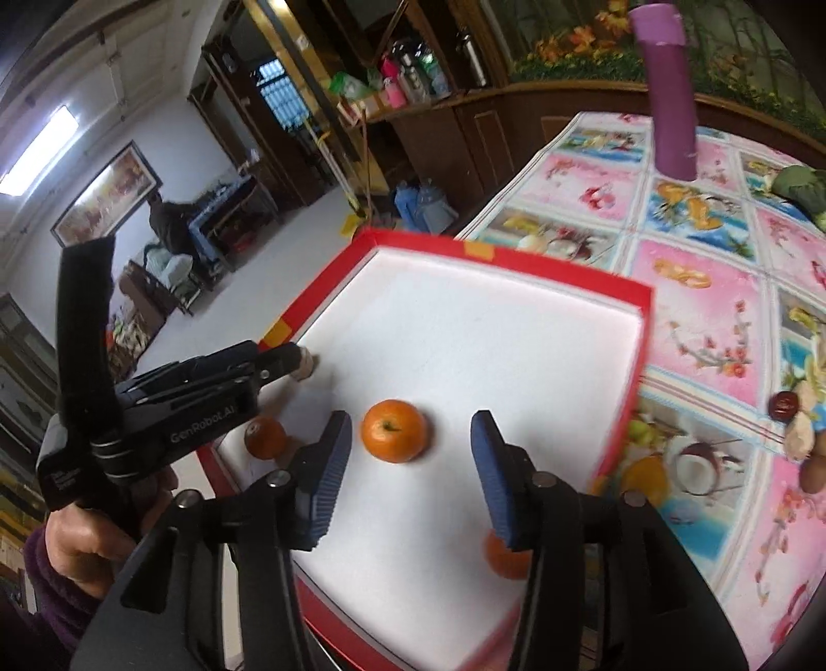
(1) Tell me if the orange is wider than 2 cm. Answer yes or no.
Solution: yes
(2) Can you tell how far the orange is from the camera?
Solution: Its depth is about 15.8 cm.
